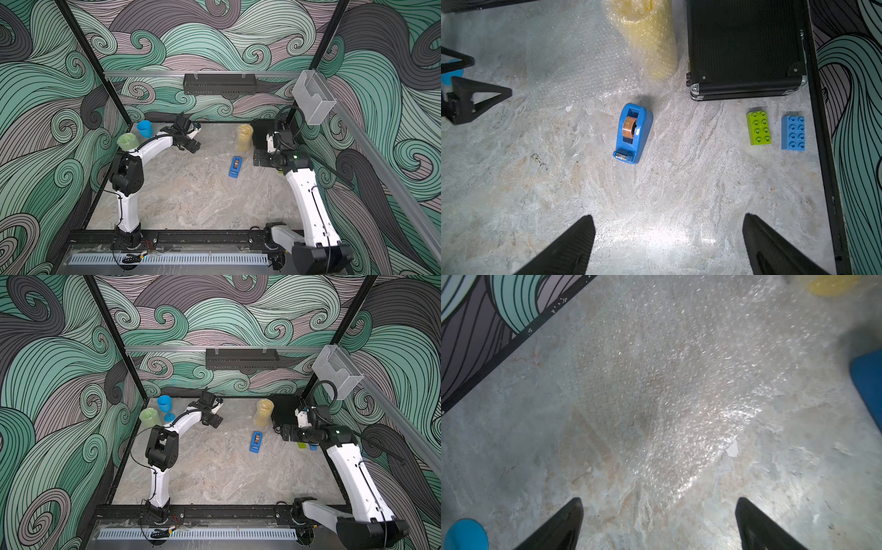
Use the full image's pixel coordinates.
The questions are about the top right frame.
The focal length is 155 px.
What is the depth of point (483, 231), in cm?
37.5
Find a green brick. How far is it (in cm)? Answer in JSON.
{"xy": [757, 128], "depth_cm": 31.8}
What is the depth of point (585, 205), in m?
0.356
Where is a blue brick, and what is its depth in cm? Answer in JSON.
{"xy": [793, 133], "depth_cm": 30.7}
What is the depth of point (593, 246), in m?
0.344
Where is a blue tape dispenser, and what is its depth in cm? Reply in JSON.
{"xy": [632, 133], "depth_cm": 32.0}
